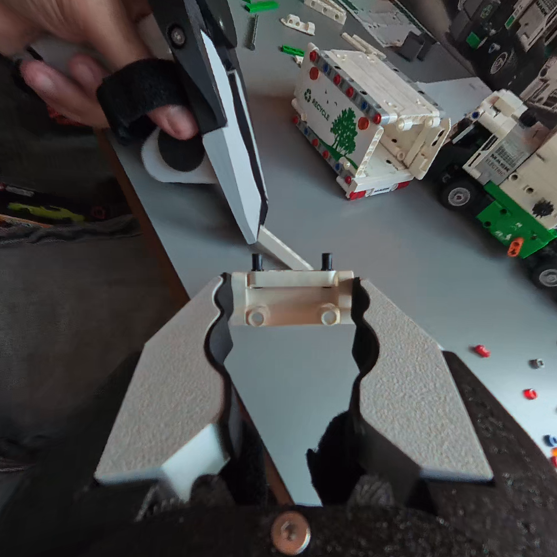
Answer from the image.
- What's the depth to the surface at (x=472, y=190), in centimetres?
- 28.2 cm.
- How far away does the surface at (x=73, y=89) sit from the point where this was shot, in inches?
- 7.7 in.
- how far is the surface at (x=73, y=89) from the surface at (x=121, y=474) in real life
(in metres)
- 0.209 m.
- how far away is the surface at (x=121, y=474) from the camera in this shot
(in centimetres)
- 5.9 cm.
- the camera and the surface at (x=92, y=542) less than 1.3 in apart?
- No.
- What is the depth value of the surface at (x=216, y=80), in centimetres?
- 16.8 cm.
